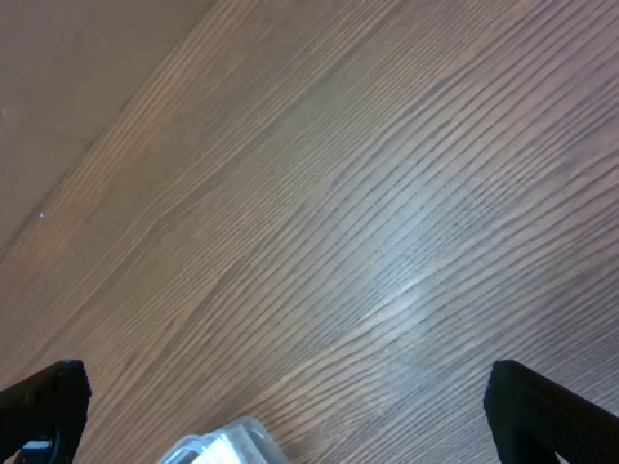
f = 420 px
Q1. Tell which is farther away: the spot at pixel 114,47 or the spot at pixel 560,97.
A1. the spot at pixel 114,47

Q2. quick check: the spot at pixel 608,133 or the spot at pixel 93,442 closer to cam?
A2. the spot at pixel 608,133

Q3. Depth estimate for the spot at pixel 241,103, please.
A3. about 0.441 m

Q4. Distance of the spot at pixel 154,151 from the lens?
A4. about 0.479 m

